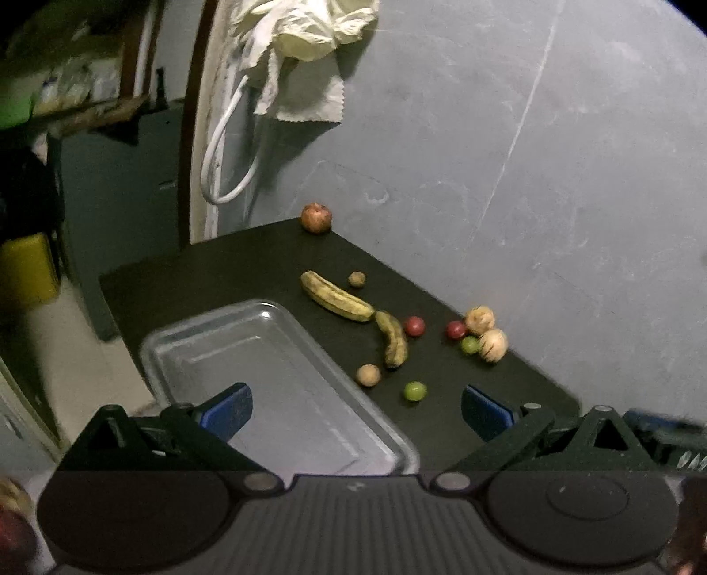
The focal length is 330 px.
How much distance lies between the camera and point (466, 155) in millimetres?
475

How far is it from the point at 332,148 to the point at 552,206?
1.453 ft

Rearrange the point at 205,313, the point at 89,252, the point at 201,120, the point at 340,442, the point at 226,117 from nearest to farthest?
the point at 340,442
the point at 205,313
the point at 226,117
the point at 201,120
the point at 89,252

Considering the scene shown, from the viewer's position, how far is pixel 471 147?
0.464m

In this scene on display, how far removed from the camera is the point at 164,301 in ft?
1.345

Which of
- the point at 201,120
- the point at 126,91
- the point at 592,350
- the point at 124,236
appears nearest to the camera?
the point at 592,350

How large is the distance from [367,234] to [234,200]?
1.433 feet

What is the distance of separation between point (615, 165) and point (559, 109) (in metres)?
0.117

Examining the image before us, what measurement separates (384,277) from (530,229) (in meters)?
0.280

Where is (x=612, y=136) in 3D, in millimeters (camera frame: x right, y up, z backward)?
(367, 244, -317)

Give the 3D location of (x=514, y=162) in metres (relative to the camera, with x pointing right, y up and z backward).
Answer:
(0.242, 0.222, -0.432)

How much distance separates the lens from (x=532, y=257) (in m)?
0.472

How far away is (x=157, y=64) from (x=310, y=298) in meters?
1.513

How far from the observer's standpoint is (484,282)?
543 mm

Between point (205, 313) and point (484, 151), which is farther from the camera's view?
point (484, 151)

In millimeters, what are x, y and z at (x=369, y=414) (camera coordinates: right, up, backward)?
(12, -122, -357)

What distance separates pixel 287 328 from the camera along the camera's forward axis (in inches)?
16.96

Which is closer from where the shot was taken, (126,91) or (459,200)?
(459,200)

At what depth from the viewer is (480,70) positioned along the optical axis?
1.295 feet

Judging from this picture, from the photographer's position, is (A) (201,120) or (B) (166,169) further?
(B) (166,169)

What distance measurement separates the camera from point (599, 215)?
0.377 metres

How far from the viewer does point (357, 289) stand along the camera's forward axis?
0.556 metres

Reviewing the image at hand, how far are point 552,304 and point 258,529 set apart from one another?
0.550m
